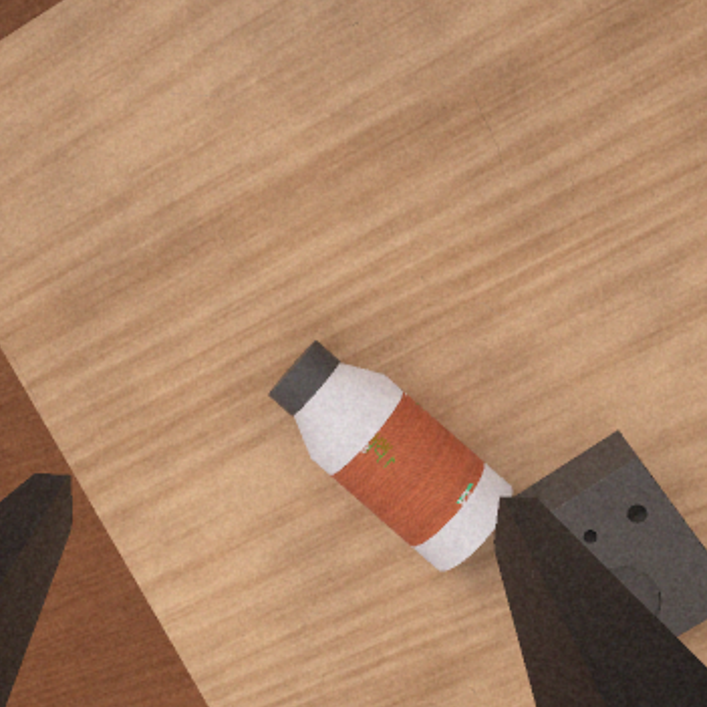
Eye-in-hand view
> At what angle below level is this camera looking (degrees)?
78 deg.
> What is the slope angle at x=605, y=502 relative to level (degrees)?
0 deg.
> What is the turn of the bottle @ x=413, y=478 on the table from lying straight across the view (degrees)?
41 deg.
